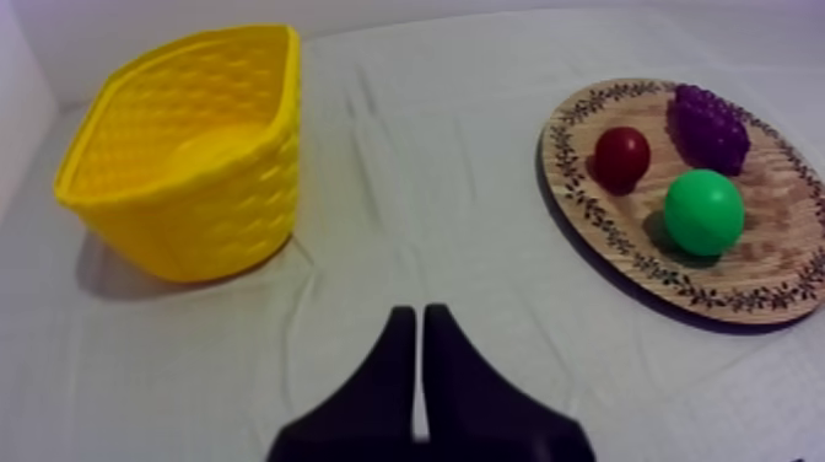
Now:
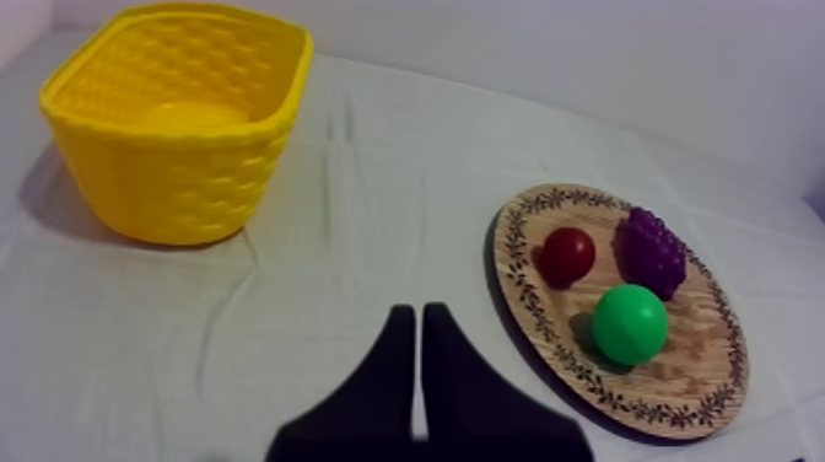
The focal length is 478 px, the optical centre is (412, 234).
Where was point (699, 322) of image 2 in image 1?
[777, 188]
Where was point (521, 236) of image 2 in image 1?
[570, 151]
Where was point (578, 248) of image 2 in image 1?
[630, 147]
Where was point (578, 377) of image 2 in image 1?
[665, 283]
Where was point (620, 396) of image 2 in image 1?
[713, 291]
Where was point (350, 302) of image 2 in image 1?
[414, 274]
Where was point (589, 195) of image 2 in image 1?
[630, 87]
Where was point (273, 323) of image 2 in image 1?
[344, 319]
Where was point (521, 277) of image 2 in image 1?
[580, 194]
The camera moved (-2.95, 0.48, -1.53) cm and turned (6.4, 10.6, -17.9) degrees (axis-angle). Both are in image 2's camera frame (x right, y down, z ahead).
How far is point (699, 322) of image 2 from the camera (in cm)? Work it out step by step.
Same point in image 1: (777, 188)
Lens distortion: too large to triangulate
Depth by eye ≈ 42.7 cm
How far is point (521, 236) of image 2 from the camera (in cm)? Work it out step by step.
Same point in image 1: (570, 151)
Lens distortion: too large to triangulate
Depth by eye ≈ 44.4 cm
